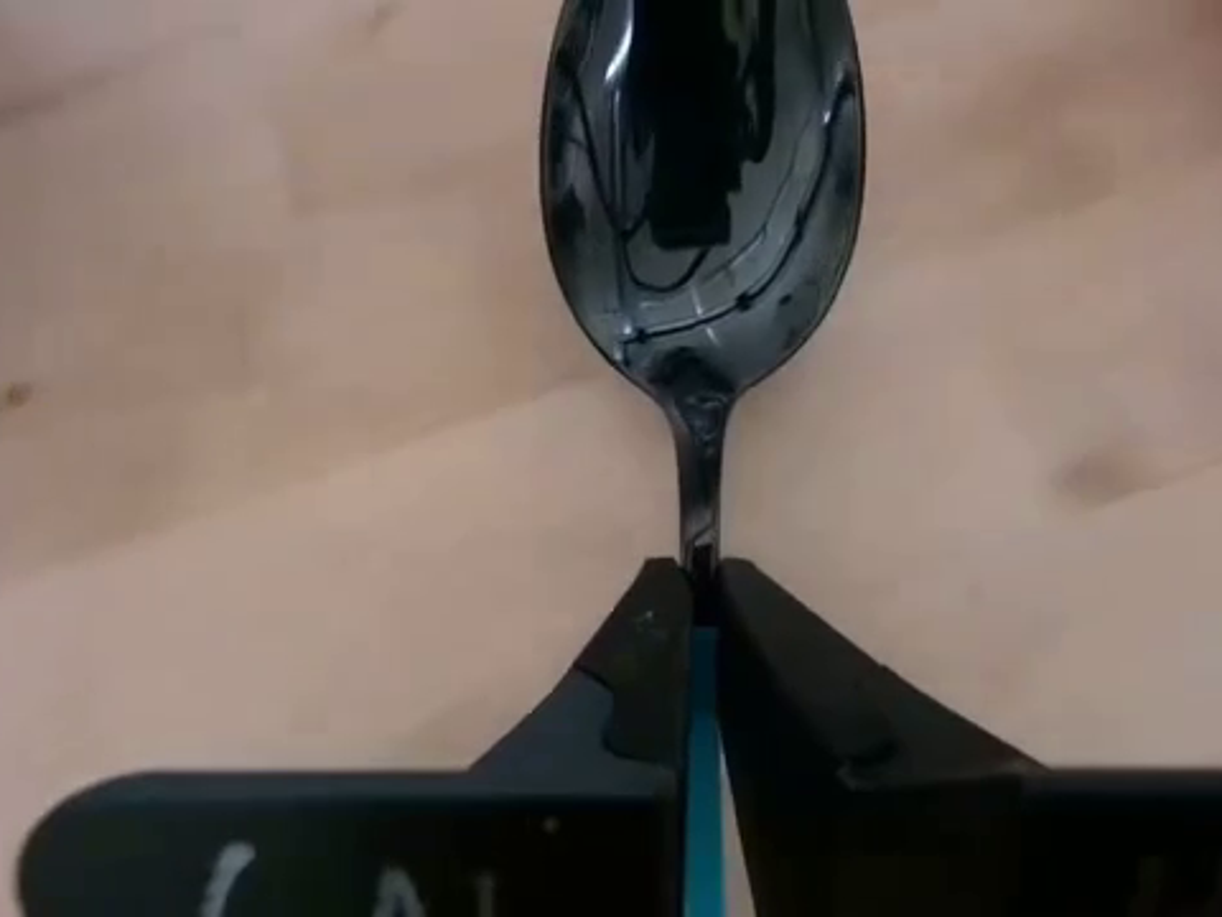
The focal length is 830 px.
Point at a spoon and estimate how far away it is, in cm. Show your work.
Pixel: (701, 128)
Edge pixels: (566, 298), (833, 298)
Size in pixels = 833 - 566 = 267 px
Real size: about 3.5 cm
Depth = focal length * real size / size in pixels = 830 * 3.5 / 267 = 10.9 cm
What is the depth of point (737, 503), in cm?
12.3
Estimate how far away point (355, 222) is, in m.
0.14
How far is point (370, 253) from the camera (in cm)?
13.7
